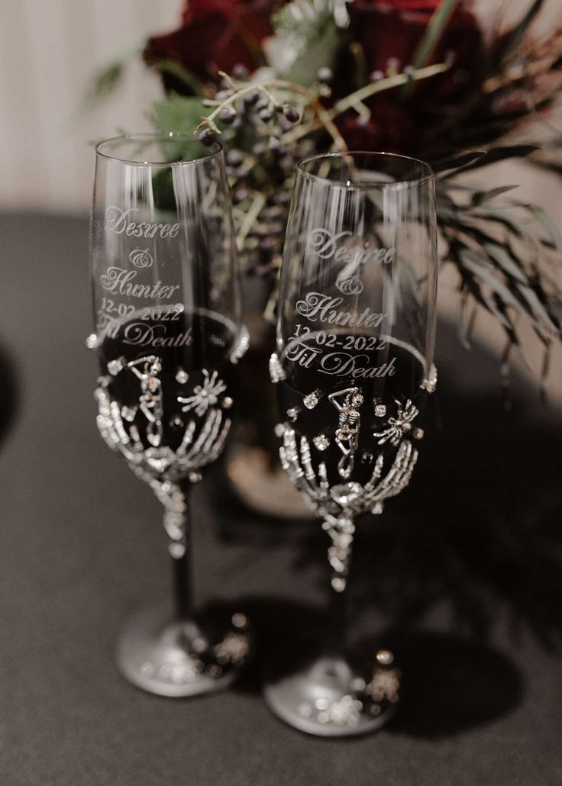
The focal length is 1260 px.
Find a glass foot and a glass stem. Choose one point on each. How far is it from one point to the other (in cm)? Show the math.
Glass foot: pixel (335, 696), depth ≈ 55.9 cm
Glass stem: pixel (338, 581), depth ≈ 54.9 cm
Gap in the image plane ≈ 5.2 cm
Depth gap = 55.9 − 54.9 = 1.0 cm
Total distance = √(gap in the image plane² + depth gap²) = √(5.2² + 1.0²) = 5.3 cm
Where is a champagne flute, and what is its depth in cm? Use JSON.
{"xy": [351, 392], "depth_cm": 48.1}
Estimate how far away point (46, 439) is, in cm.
70.8
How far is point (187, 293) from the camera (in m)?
0.508
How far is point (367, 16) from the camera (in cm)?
57.1
